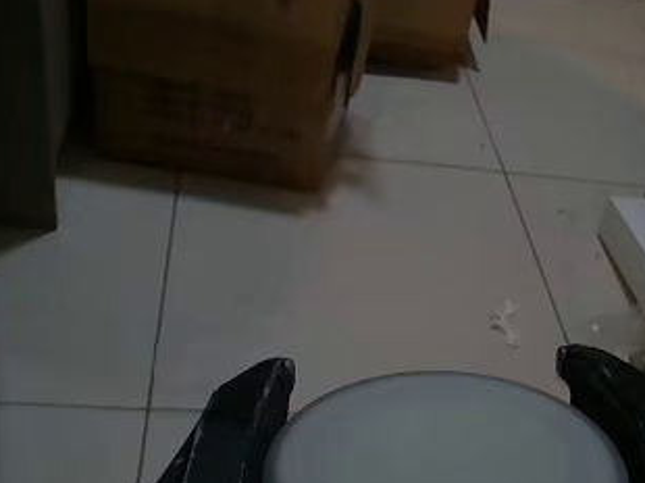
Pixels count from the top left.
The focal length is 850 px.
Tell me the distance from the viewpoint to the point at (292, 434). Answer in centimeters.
about 8.5 cm
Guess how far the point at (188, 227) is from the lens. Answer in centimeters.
about 127.7 cm
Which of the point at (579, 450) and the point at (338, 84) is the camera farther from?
the point at (338, 84)
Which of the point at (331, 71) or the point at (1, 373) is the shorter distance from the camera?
the point at (1, 373)
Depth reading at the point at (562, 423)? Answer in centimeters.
about 8.4 cm
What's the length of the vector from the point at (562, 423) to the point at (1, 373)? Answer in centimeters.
about 102.6 cm
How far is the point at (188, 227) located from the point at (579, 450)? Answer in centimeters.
about 121.8 cm
